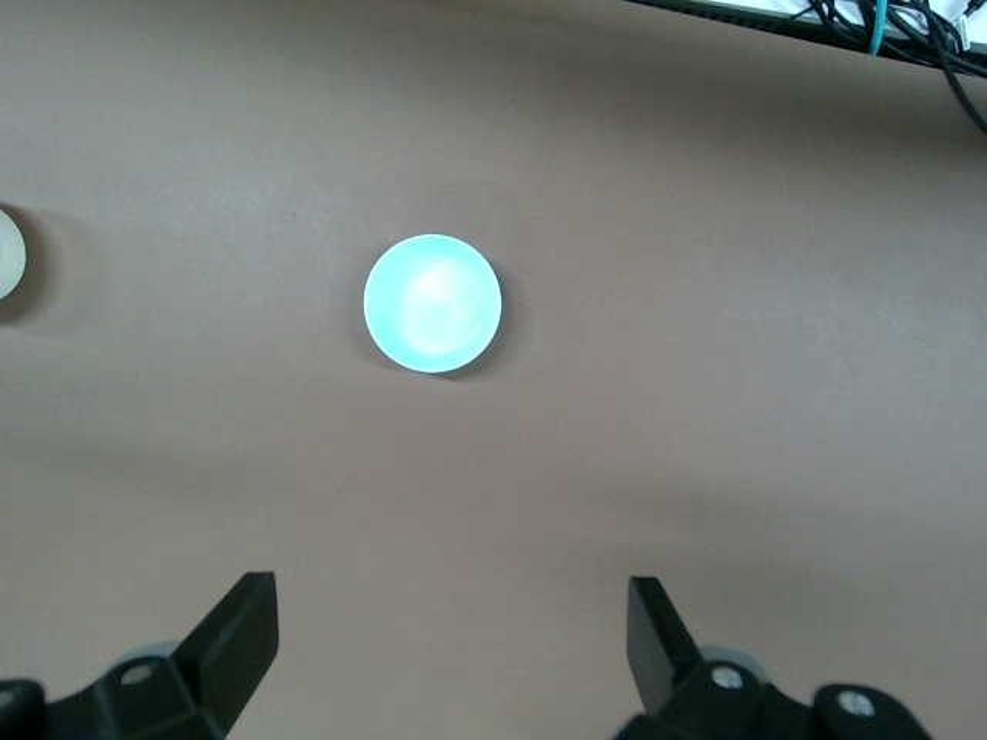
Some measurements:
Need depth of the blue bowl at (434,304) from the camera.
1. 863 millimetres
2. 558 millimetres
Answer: 2
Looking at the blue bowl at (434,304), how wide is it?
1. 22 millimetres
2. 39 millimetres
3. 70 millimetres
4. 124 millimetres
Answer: 4
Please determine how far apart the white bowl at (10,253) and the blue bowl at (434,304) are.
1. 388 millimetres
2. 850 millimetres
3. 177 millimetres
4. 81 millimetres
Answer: 1
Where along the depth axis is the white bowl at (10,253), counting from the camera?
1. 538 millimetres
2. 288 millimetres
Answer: 1
